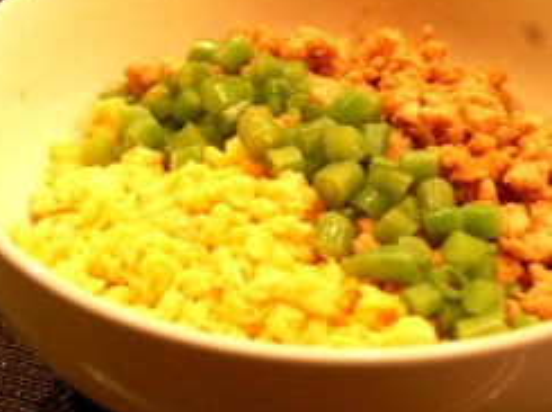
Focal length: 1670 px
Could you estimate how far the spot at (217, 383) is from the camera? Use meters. ~0.343 m
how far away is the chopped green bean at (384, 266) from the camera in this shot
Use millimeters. ~390 mm
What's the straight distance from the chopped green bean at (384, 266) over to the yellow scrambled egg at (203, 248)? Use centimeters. ~4.4 cm
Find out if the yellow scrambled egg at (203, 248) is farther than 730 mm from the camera No
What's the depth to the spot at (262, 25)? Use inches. ~19.4 in
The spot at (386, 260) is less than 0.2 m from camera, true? No
